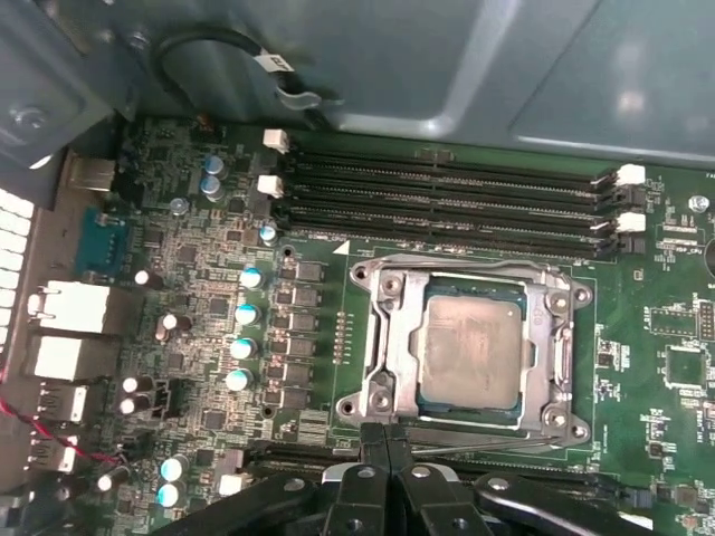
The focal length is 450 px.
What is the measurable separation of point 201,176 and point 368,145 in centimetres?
7.5

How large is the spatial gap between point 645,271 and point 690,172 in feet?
0.172

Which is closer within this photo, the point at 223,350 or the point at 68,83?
the point at 68,83

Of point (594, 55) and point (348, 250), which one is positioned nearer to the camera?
point (594, 55)

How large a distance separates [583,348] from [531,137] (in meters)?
0.092

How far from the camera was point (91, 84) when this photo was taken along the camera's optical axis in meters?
0.138

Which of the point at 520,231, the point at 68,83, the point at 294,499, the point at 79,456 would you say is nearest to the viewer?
the point at 294,499

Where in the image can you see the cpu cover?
(385,334)

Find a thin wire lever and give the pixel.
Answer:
[447, 266]

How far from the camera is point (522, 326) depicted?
0.179 meters

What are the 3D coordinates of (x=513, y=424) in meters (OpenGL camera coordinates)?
(0.063, -0.060, -0.175)

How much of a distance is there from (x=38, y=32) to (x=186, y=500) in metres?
0.164

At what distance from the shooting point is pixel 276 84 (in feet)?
0.561

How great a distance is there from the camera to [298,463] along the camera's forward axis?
0.558 ft

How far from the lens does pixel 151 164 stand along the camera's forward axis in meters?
0.195

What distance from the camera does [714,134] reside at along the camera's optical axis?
17.4 cm

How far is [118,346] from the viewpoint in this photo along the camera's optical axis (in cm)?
18.0

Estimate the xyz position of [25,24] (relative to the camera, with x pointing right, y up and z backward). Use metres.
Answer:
(-0.083, 0.063, -0.111)

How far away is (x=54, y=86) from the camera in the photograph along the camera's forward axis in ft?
0.418
